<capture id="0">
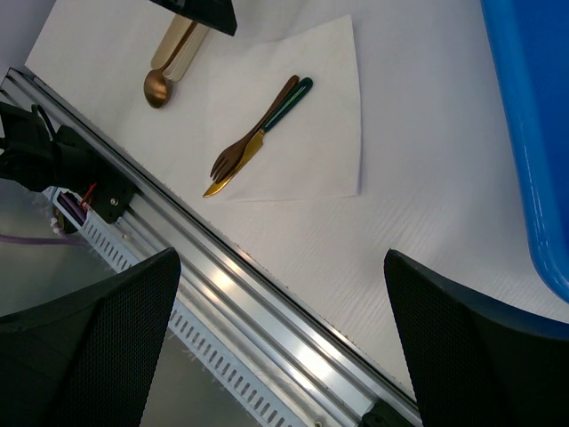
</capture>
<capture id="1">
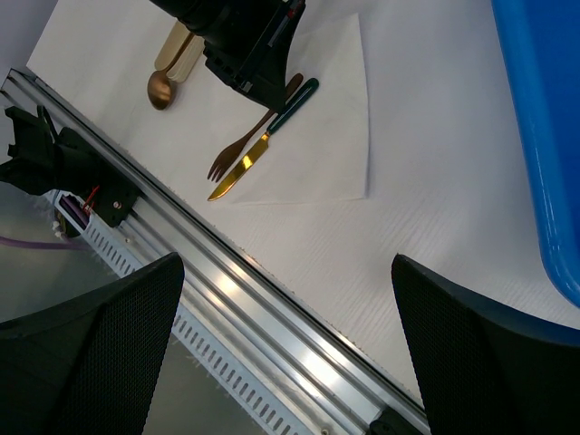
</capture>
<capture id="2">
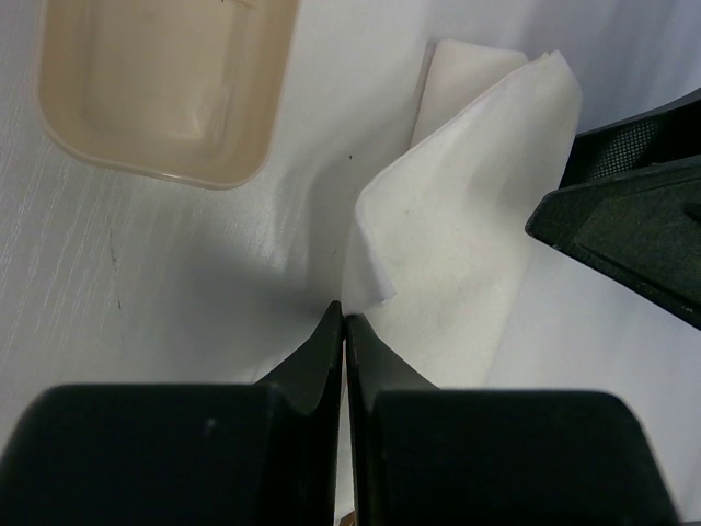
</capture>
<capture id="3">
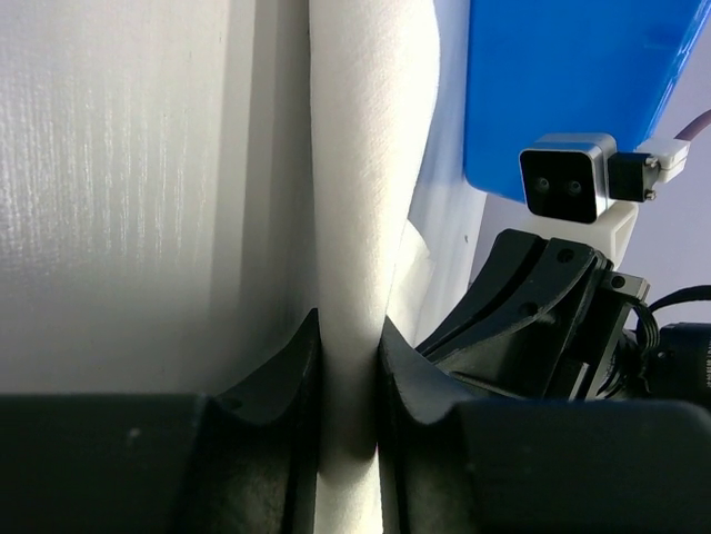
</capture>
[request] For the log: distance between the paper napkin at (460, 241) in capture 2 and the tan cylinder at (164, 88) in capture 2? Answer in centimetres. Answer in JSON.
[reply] {"result_cm": 10.2}
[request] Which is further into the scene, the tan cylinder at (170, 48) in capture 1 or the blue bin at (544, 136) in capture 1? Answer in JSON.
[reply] {"result": "tan cylinder"}
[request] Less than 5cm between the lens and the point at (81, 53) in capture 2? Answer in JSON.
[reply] {"result": false}
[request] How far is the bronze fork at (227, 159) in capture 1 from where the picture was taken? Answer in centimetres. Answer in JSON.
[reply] {"result_cm": 44.8}
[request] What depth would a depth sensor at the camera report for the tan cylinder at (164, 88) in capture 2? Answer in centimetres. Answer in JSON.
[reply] {"result_cm": 10.8}
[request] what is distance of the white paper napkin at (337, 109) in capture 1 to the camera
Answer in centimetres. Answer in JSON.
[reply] {"result_cm": 39.6}
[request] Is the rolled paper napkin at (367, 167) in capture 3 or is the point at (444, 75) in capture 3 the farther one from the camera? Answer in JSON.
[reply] {"result": "point at (444, 75) in capture 3"}
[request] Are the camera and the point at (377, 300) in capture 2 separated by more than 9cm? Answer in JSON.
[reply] {"result": true}
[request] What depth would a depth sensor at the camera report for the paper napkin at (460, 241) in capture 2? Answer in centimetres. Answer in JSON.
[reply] {"result_cm": 15.1}
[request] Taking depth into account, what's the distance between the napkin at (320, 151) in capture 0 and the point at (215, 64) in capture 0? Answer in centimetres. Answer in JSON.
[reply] {"result_cm": 19.8}
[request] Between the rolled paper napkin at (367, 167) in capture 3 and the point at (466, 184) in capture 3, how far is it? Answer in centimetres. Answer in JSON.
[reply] {"result_cm": 36.4}
